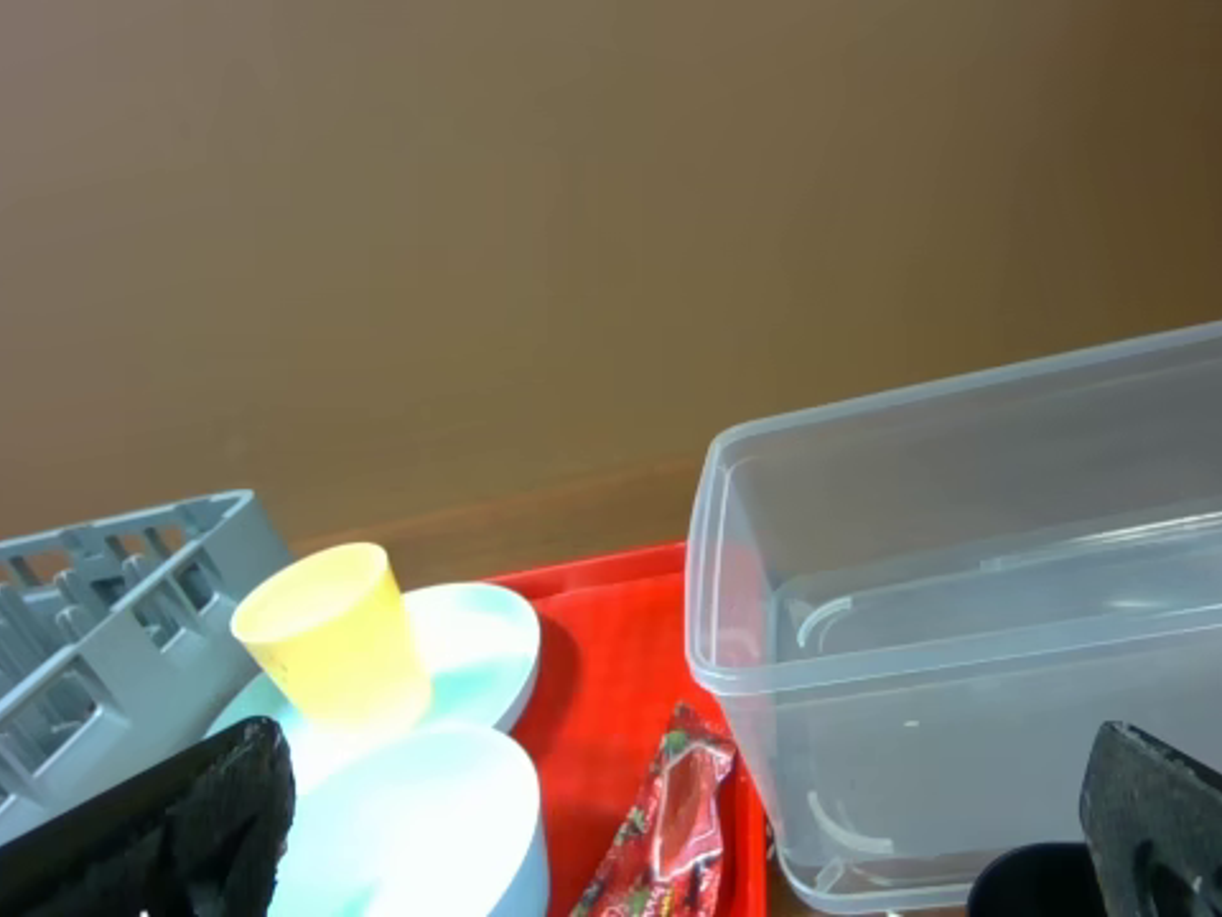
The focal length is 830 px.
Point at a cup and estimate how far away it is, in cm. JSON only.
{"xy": [319, 625], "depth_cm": 36.3}
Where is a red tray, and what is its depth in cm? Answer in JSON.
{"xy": [612, 673], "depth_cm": 41.8}
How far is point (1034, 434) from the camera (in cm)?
37.3
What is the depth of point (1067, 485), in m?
0.384
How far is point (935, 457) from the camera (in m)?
0.383
